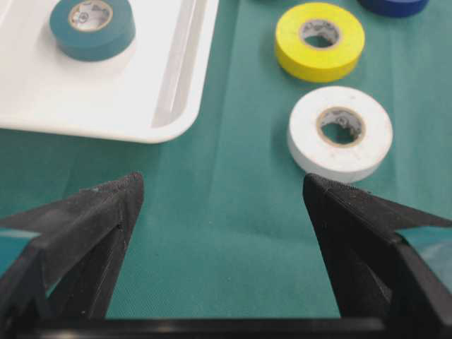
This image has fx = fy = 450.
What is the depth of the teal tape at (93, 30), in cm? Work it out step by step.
Physical span ≈ 7.1 cm
Edges: (51, 30), (135, 30)
Span in the image = 135 - 51 = 84 px
Depth = focal length × physical span / span in the image = 450 × 7.1 / 84 = 38.0 cm
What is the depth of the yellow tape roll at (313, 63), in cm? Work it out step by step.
Physical span ≈ 7.3 cm
Edges: (276, 39), (363, 46)
Span in the image = √((363 - 276)² + (46 - 39)²) = 87 px
Depth = focal length × physical span / span in the image = 450 × 7.3 / 87 = 37.8 cm
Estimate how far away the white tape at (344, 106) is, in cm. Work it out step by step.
Physical span ≈ 7.6 cm
Edges: (290, 119), (389, 147)
Span in the image = √((389 - 290)² + (147 - 119)²) = 103 px
Depth = focal length × physical span / span in the image = 450 × 7.6 / 103 = 33.2 cm
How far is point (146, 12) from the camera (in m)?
0.421
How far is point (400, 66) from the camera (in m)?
0.394
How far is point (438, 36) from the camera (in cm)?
41.0
